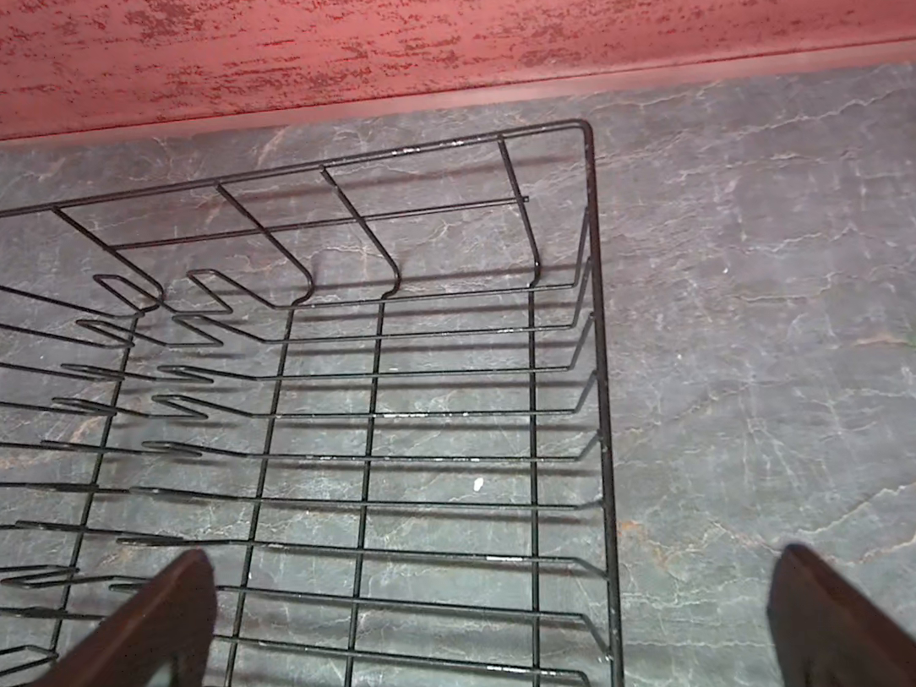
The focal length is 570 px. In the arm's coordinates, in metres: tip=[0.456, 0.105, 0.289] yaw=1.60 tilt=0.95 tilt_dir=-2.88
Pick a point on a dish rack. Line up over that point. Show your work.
Dish rack: pixel (282, 369)
Where the gripper would land: (628, 566)
Gap right in the image ≈ -0.241 m
Gap up in the image ≈ 0.121 m
Image right, in the arm's axes = (cos(yaw), sin(yaw)) = (cos(1.60), sin(1.60)) = (-0.029, 1.000)
Image up, in the arm's axes = (-sin(yaw), cos(yaw)) = (-1.000, -0.029)
Move = gap right × image right + gap up × image up = -0.241 × (-0.029, 1.000) + 0.121 × (-1.000, -0.029) = (-0.114, -0.245) m
Goal = tip + move = (0.456, 0.105) + (-0.114, -0.245) = (0.342, -0.140) m
Distance to move = √((-0.114)² + (-0.245)²) = 0.270 m
Lined up already (within 0.02 m)? 0.270 ≥ 0.02, so no
